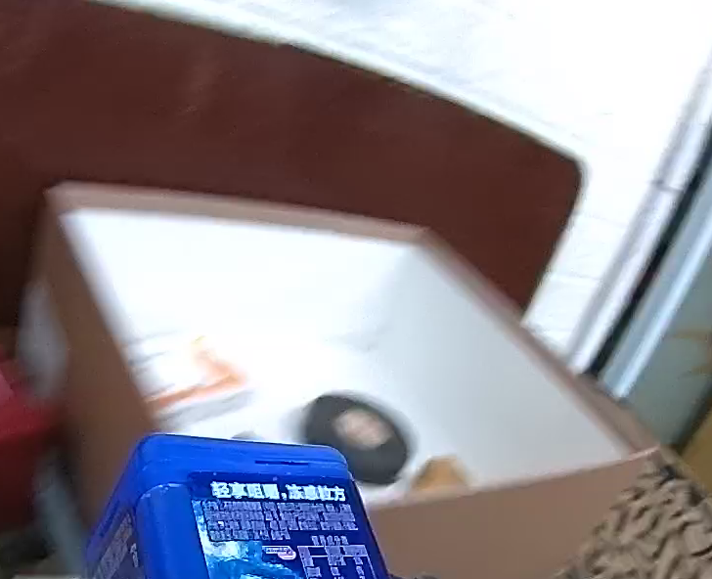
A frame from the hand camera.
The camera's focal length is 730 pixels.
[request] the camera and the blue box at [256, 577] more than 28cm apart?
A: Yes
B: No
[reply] B
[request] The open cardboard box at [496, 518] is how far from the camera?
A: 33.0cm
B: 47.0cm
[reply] A
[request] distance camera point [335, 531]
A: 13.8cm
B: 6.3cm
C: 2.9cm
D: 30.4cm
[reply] A
